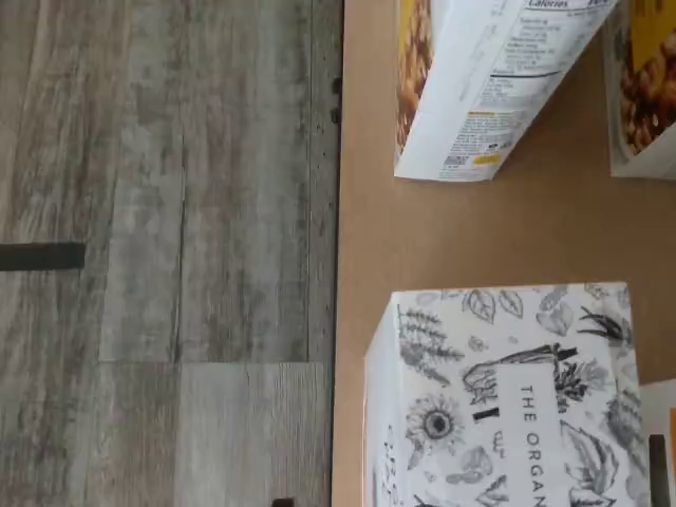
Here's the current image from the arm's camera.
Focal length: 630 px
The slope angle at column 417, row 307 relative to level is 9 deg.
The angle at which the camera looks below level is 75 deg.
